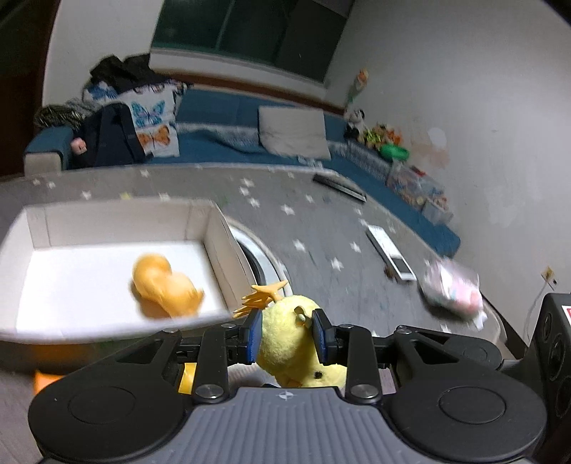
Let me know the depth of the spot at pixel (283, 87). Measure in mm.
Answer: About 2368 mm.
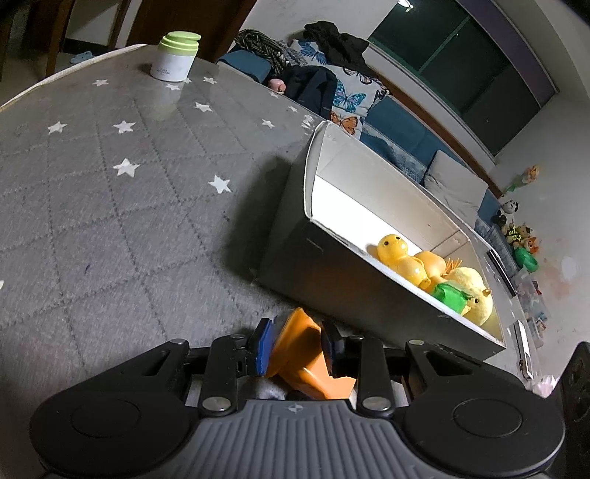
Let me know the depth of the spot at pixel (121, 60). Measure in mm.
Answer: About 286 mm.
